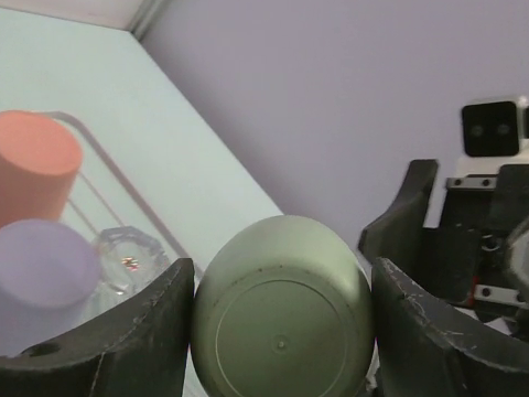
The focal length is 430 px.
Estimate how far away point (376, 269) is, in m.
0.138
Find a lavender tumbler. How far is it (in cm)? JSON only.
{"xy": [21, 293], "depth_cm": 22.2}
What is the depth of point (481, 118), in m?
0.316
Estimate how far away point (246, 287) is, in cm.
12.2
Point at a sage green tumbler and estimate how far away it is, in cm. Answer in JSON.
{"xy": [281, 343], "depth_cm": 12.0}
